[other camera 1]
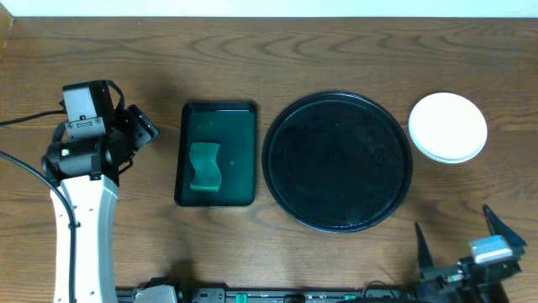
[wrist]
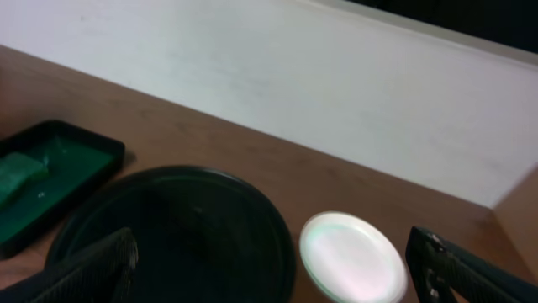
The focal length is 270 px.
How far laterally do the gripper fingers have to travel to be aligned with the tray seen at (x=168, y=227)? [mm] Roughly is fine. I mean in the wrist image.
left by 170

